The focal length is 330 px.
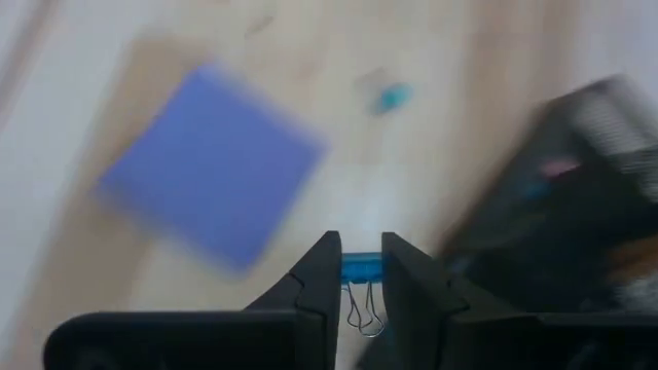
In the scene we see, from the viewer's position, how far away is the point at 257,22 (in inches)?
6.92

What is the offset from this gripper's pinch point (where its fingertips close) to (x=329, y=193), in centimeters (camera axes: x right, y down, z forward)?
(-1.1, -1.5, 6.2)

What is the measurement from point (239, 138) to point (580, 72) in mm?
228

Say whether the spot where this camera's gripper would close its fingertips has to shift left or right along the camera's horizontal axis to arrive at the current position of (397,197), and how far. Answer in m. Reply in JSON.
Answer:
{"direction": "right", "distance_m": 0.025}

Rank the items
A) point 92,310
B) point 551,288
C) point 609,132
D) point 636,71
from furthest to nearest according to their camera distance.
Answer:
point 636,71, point 609,132, point 551,288, point 92,310

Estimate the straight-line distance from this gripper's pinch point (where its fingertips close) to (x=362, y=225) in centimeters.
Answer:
6.4

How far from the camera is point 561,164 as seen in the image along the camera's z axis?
19.8 cm

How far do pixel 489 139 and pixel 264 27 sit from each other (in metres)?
0.143

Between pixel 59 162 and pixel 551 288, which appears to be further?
pixel 551 288

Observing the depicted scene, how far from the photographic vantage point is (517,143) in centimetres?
20.3

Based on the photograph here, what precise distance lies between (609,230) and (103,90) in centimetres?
27.7

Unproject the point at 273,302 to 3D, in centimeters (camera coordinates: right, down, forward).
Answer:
(-1.0, 2.1, 6.2)

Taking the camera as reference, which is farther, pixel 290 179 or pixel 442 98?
pixel 442 98

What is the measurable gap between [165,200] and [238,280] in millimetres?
48

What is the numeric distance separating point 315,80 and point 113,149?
10.3 cm

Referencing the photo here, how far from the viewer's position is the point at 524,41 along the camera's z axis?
216 millimetres

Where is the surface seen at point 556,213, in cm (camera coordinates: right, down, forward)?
(12.9, 1.5, 18.9)

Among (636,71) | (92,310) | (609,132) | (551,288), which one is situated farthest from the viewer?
(636,71)

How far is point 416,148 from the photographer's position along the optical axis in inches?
7.34

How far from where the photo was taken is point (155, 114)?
15.7 cm

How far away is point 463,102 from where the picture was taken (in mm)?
198

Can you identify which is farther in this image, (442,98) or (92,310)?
(442,98)

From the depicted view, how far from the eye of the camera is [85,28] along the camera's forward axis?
0.156m

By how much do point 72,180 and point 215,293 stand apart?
8.0cm

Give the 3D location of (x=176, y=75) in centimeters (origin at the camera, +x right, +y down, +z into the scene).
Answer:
(-7.5, -5.5, 16.2)

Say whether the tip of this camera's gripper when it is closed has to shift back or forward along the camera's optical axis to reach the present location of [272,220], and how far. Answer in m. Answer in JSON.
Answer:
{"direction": "forward", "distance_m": 0.050}

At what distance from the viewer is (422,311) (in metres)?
0.070
